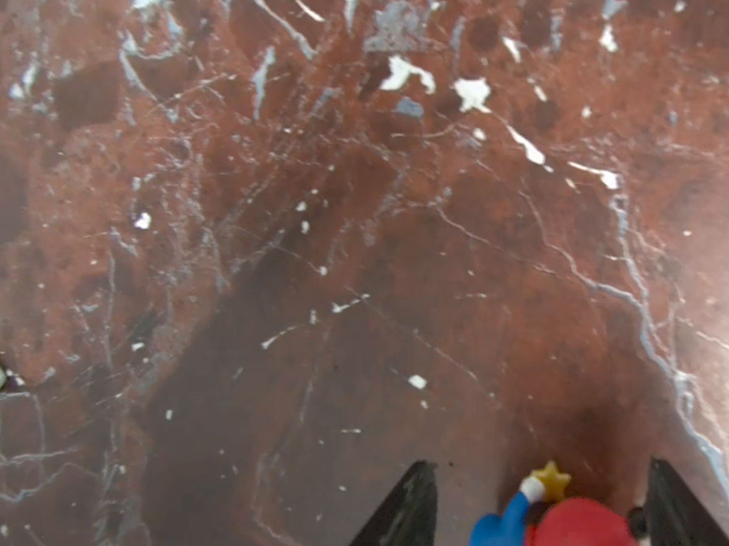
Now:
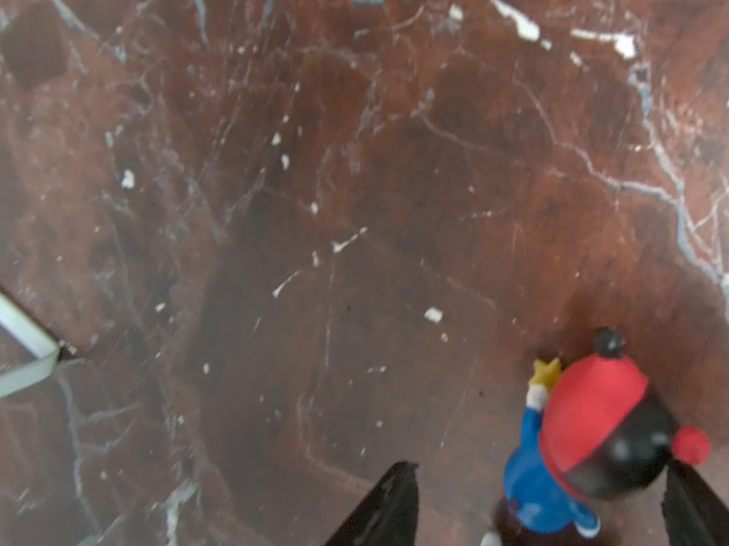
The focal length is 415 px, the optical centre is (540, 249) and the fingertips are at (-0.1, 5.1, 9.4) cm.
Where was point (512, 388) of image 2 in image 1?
[481, 461]
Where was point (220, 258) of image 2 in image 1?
[216, 305]
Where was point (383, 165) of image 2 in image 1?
[395, 242]
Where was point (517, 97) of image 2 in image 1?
[520, 205]
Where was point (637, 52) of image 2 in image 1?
[618, 185]
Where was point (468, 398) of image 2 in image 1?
[437, 467]
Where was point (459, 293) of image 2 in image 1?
[445, 364]
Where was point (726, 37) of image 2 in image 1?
[685, 186]
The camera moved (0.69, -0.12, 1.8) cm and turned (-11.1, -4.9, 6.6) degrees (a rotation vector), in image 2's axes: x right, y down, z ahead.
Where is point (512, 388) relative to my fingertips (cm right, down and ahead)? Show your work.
Same point in image 1: (481, 461)
Lens distortion: small
Without the rotation = (481, 461) rotated by (11.1, 4.9, -6.6) degrees = (538, 370)
Shift in x = 538 - 512 = 26 px
Pixels from centre = 538 - 540 = -2 px
Depth = (focal length · move right - pixels from centre · move ahead) / shift = (415 · 0.69 - (-2) · 1.8) / 26 = (286.35 - (-3.6)) / 26 = 289.95 / 26 = 11.2 cm
Right of the camera ≈ -0.8 cm
Down from the camera ≈ 3.5 cm
Offset = (right, down, depth) - fingertips = (-0.8, 3.5, 11.2) - (-0.1, 5.1, 9.4) = (-0.7, -1.6, 1.8) cm
Would the fingertips close on that exact spot? no
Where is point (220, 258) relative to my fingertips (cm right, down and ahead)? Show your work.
Same point in image 1: (216, 305)
Lens distortion: small
Without the rotation = (216, 305) rotated by (11.1, 4.9, -6.6) degrees = (277, 256)
Shift in x = 277 - 220 = 57 px
Pixels from centre = 277 - 540 = -263 px
Depth = (focal length · move right - pixels from centre · move ahead) / shift = (415 · 0.69 - (-263) · 1.8) / 57 = (286.35 - (-473.4)) / 57 = 759.75 / 57 = 13.3 cm
Right of the camera = (x - centre x) · depth / focal length = (220 - 540) · 13.3 / 415 = -10.3 cm
Down from the camera = (y - centre y) · depth / focal length = (258 - 249) · 13.3 / 415 = 0.3 cm
Offset = (right, down, depth) - fingertips = (-10.3, 0.3, 13.3) - (-0.1, 5.1, 9.4) = (-10.2, -4.8, 3.9) cm
Would the fingertips close on that exact spot? no
